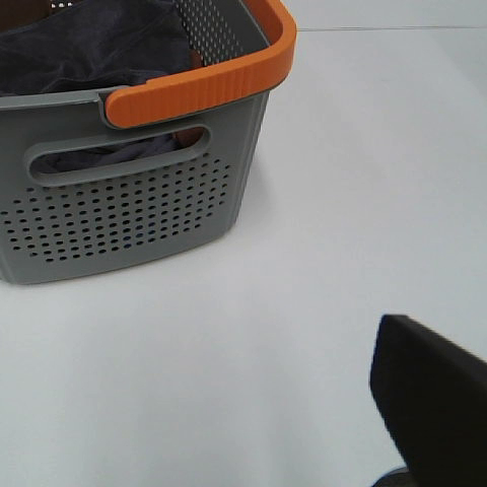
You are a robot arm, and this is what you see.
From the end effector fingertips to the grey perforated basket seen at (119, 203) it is 24.5 centimetres.
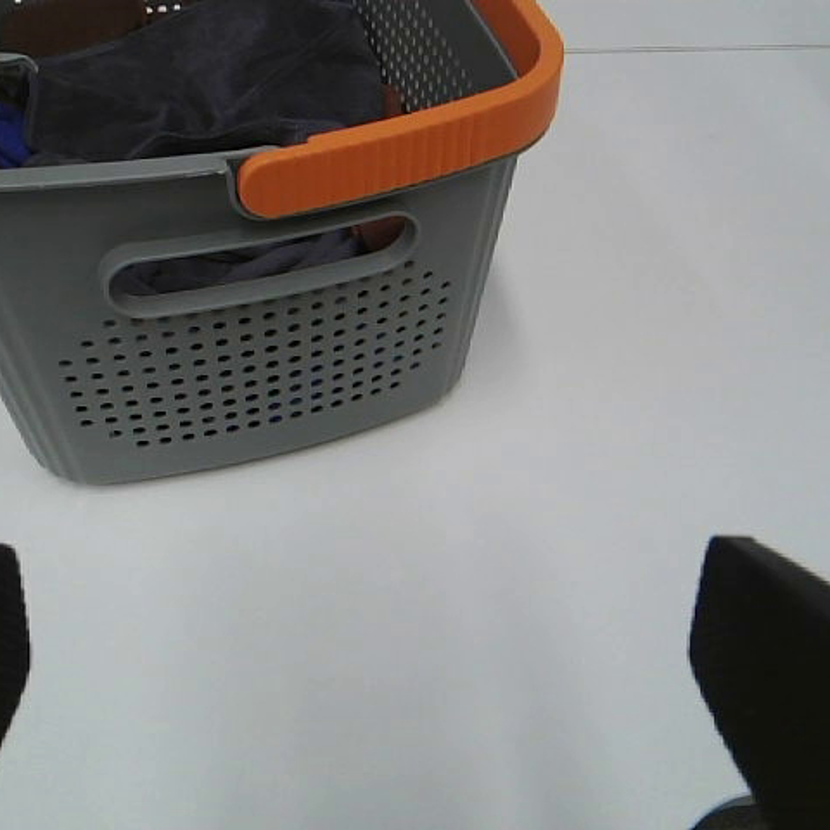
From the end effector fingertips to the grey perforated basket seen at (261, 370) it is 25.6 centimetres.
